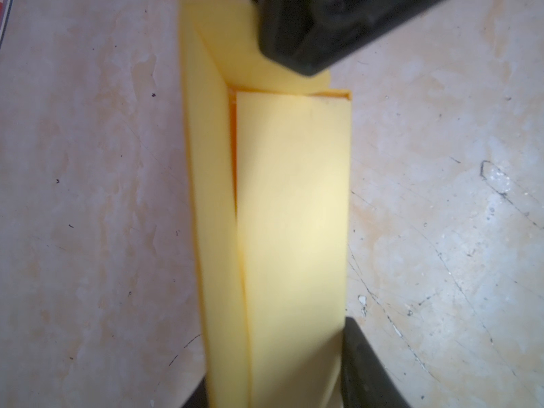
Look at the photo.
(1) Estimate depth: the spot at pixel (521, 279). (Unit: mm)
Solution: The camera is 145 mm from the spot at pixel (521, 279).
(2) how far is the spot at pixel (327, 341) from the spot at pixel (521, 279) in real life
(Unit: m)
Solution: I'd say 0.177 m.
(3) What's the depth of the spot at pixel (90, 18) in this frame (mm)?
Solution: Depth: 255 mm.
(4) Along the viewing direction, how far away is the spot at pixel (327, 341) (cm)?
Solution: Looks like 6.9 cm.
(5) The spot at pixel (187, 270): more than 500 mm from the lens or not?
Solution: no
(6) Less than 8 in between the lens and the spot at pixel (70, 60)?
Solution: no
